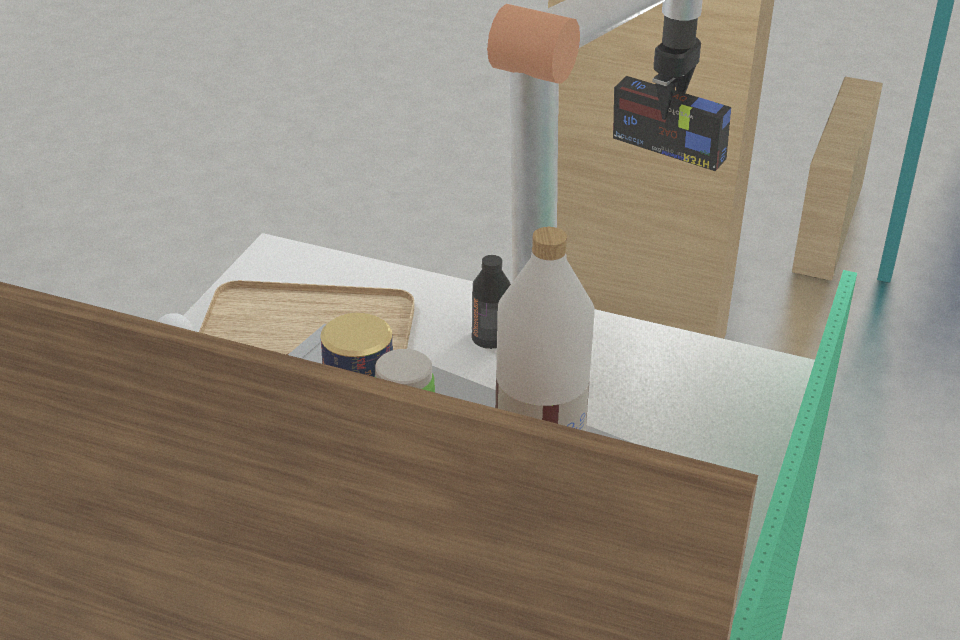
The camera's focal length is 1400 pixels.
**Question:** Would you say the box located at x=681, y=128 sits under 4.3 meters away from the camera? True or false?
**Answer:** True

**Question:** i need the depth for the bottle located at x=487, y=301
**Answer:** Around 2.05 meters

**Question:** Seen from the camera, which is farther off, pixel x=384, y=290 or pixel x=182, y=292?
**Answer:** Pixel x=182, y=292

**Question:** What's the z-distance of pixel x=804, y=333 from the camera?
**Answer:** Around 3.53 meters

